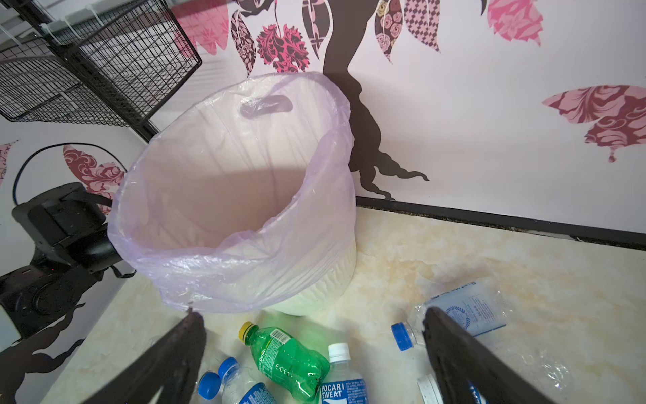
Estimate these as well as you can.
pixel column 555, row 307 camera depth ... 328 mm
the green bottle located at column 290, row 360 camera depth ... 331 mm
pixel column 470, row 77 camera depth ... 298 mm
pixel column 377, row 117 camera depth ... 388 mm
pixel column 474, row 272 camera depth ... 380 mm
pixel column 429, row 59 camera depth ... 297 mm
